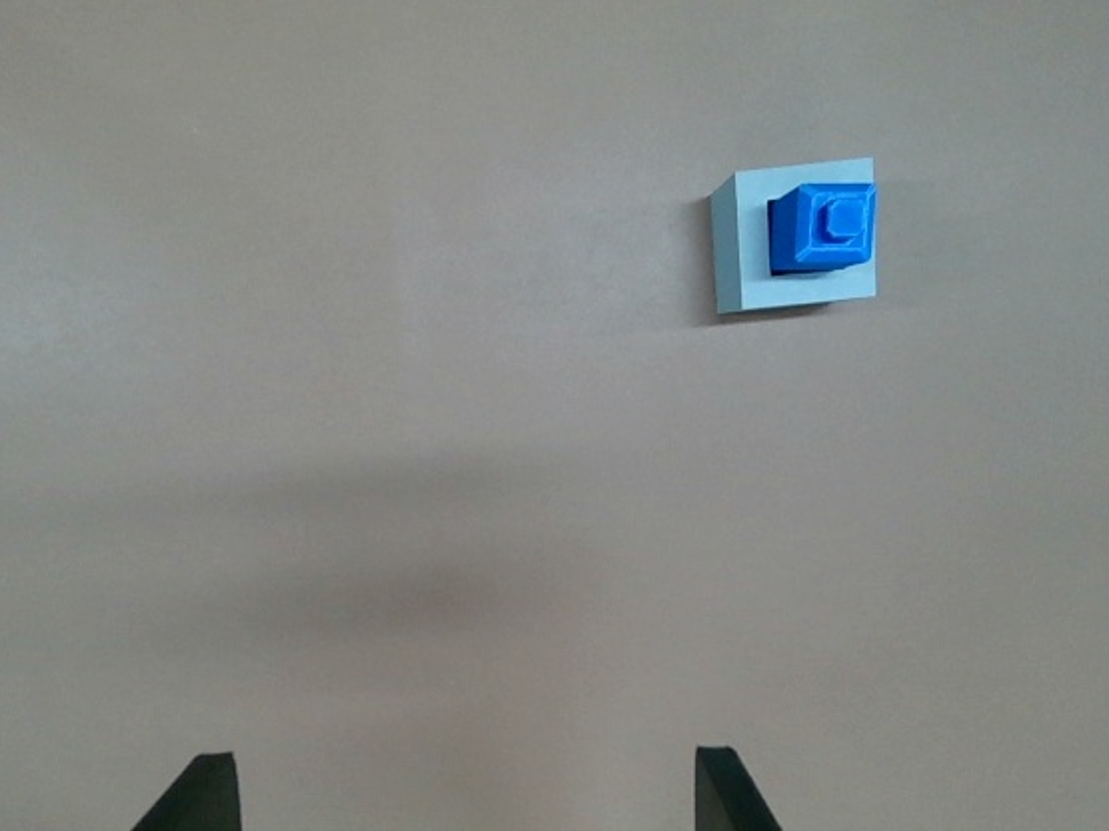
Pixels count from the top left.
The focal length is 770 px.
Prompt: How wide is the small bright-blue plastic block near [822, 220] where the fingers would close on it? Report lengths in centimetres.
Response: roughly 6.3 cm

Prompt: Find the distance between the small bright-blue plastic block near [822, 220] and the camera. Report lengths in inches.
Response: Close to 18.0 in.

